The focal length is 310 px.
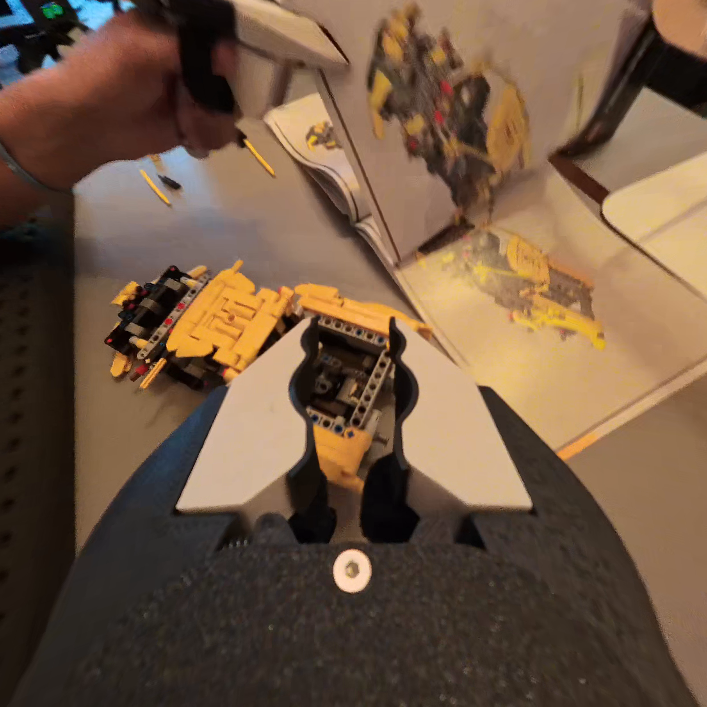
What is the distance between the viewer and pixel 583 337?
0.778 feet

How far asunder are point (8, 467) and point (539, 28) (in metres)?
0.460

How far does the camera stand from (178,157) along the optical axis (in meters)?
0.409

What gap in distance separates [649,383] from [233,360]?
280mm

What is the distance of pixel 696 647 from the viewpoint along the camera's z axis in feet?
0.513

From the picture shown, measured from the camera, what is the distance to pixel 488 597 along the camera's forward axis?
0.046 metres

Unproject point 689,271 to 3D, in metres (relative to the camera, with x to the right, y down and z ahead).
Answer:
(0.272, -0.066, 0.251)

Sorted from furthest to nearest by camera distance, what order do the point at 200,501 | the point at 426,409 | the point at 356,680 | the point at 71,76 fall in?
the point at 71,76 > the point at 426,409 > the point at 200,501 > the point at 356,680

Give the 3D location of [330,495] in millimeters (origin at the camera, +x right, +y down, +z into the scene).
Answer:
(-15, 95, 208)

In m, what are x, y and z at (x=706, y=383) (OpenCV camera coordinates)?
(0.244, 0.021, 0.213)

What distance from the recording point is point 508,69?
211mm

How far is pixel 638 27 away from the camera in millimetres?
239

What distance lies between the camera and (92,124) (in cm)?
23.0

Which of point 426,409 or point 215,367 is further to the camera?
point 215,367

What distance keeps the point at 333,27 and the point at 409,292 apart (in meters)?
0.171

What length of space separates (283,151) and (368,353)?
0.314m

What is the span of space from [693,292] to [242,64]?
363mm

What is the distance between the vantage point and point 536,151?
26.3 cm

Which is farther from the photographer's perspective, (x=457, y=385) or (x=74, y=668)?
(x=457, y=385)

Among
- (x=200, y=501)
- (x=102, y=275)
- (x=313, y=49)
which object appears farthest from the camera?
(x=102, y=275)

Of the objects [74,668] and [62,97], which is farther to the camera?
[62,97]

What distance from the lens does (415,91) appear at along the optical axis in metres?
0.203

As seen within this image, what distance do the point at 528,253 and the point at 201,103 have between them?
0.899 feet
